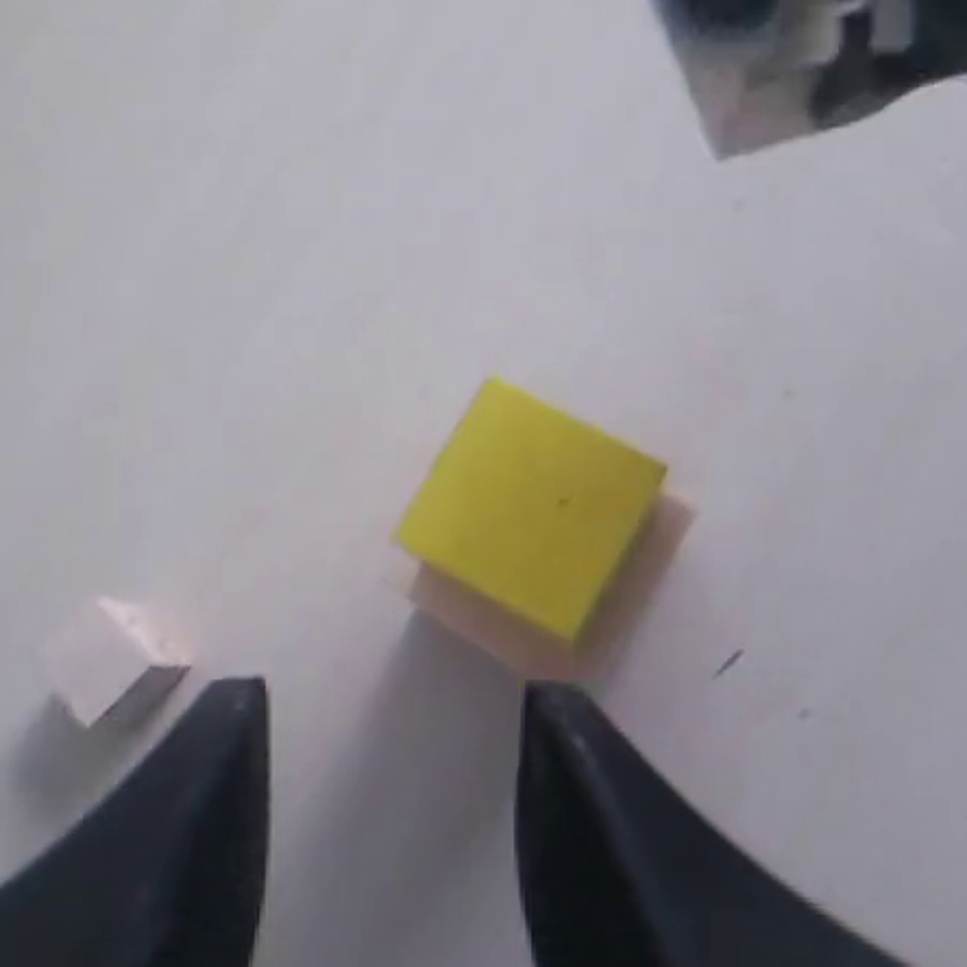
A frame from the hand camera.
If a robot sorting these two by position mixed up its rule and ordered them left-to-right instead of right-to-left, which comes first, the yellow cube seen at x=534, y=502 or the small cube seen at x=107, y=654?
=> The small cube.
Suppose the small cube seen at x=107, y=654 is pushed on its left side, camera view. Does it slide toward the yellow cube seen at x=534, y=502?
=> Yes.
